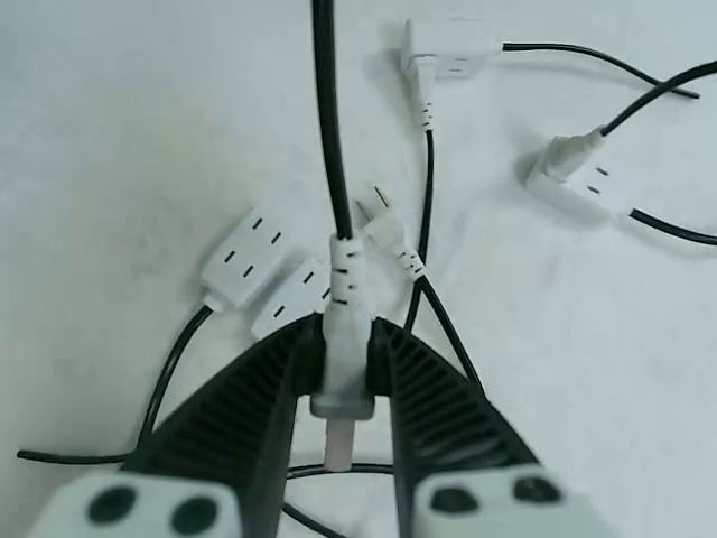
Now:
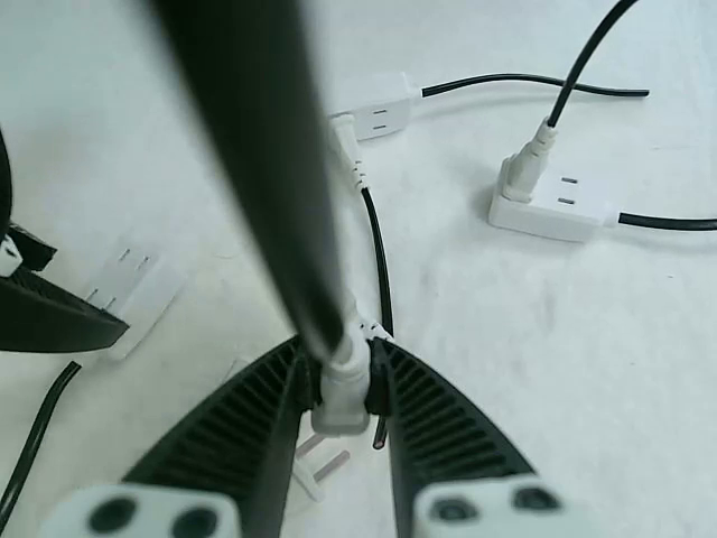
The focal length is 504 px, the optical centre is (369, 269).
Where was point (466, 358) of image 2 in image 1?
[474, 294]
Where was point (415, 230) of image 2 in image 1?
[462, 177]
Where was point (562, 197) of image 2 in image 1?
[591, 186]
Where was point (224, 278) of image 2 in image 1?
[295, 180]
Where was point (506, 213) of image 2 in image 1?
[541, 186]
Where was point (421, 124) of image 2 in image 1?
[493, 76]
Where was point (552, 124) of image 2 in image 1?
[604, 134]
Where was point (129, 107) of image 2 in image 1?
out of view
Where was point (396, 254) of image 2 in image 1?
[440, 195]
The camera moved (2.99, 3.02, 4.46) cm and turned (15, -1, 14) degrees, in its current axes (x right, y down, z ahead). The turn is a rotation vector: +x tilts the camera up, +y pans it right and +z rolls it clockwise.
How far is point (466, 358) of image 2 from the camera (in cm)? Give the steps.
In image 1: (474, 294)
Lens distortion: small
Corrected for the turn = (474, 294) rotated by (-15, 1, -14) degrees = (507, 401)
Parallax in y = 401 - 358 = 43 px
Pixels from centre = 401 - 269 = 132 px
Depth = (focal length · move down - pixels from centre · move ahead) / parallax = (504 · 3.02 - 132 · 4.46) / 43 = (1522.08 - 588.72) / 43 = 933.36 / 43 = 21.7 cm
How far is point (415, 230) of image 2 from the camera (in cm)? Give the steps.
In image 1: (462, 177)
Lens distortion: small
Corrected for the turn = (462, 177) rotated by (-15, 1, -14) degrees = (461, 288)
Parallax in y = 288 - 230 = 58 px
Pixels from centre = 288 - 269 = 19 px
Depth = (focal length · move down - pixels from centre · move ahead) / parallax = (504 · 3.02 - 19 · 4.46) / 58 = (1522.08 - 84.74) / 58 = 1437.34 / 58 = 24.8 cm
